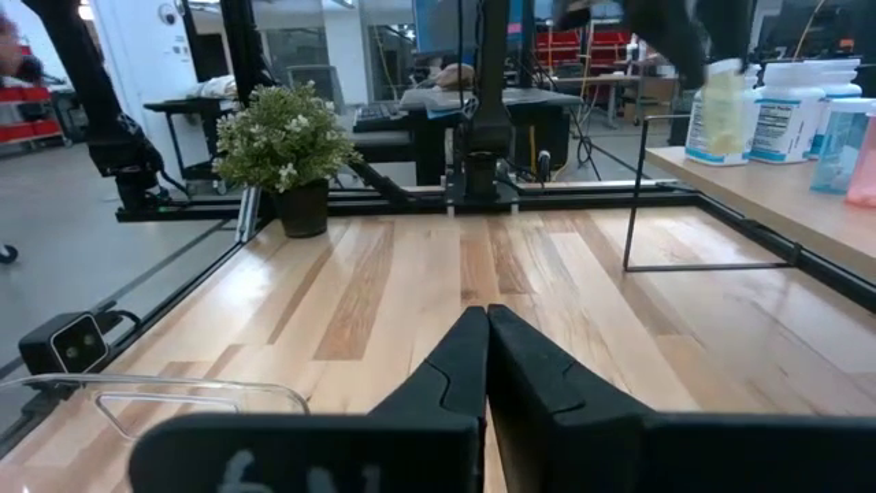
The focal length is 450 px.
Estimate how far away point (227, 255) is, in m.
0.622
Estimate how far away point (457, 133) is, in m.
0.734
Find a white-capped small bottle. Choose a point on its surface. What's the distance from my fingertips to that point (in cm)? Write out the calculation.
Where the fingertips would meet: at (485, 324), depth ≈ 10.9 cm
White-capped small bottle: at (789, 102), depth ≈ 37.3 cm
Ahead = object depth - fingertip depth = 37.3 - 10.9 = 26.4 cm
Right of the fingertips ≈ 28.3 cm
Down from the fingertips ≈ -14.3 cm
Distance = √(ahead² + right² + down²) = √(26.4² + 28.3² + (-14.3)²) = 41.3 cm
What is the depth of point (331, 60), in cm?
331.2
